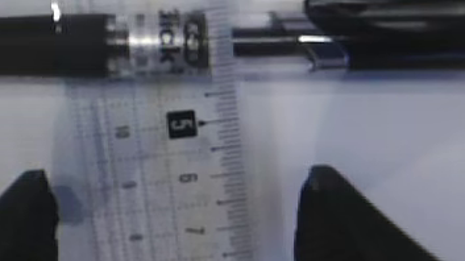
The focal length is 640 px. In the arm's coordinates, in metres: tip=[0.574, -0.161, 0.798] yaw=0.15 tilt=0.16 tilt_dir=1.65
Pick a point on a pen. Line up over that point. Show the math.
Pen: pixel (190, 40)
Going straight down, the gripper lands at: (172, 186)
Gap right in the picture ≈ 0.003 m
Gap up in the picture ≈ 0.028 m
Picture right, in the arm's axes = (cos(yaw), sin(yaw)) = (cos(0.15), sin(0.15)) = (0.989, 0.149)
Picture up, in the arm's axes = (-sin(yaw), cos(yaw)) = (-0.149, 0.989)
Move = gap right * picture right + gap up * picture up = 0.003 * (0.989, 0.149) + 0.028 * (-0.149, 0.989) = (-0.001, 0.028) m
New position = tip + move = (0.574, -0.161) + (-0.001, 0.028) = (0.573, -0.133) m
Distance to move = sqrt((-0.001)^2 + 0.028^2) = 0.028 m
Lined up already (within 0.02 m)? 0.028 >= 0.02, so no
